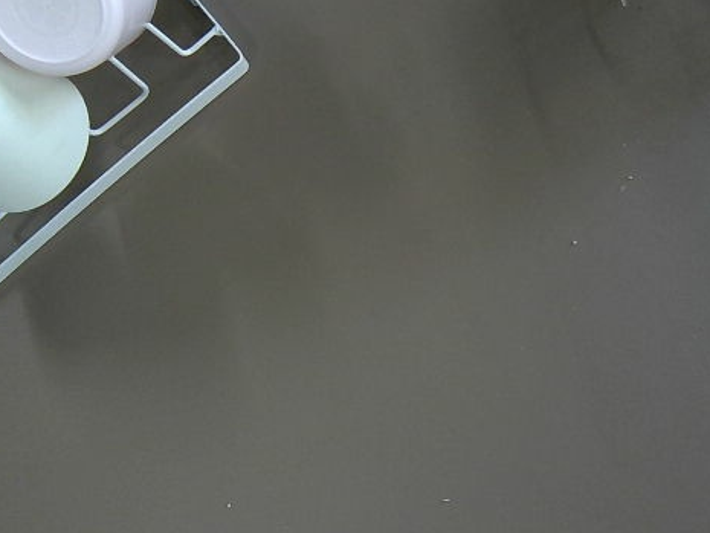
### How far back from the lens is the point at (521, 208)? Use a full sentence.
The point at (521, 208) has a depth from the camera of 16 inches.

### Depth reading at the point at (600, 347)? Use a full sentence.
The point at (600, 347) is at a depth of 15 inches.

### Estimate the distance from the camera to the point at (301, 225). Use a full sentence.
From the look of it, the point at (301, 225) is 17 inches from the camera.

### depth from camera for the point at (83, 420)
Use a full sentence.
The photo places the point at (83, 420) at a depth of 17 inches.

### For this image, determine the depth of the point at (106, 428). Use a full sentence.
The estimated depth of the point at (106, 428) from the camera is 17 inches.

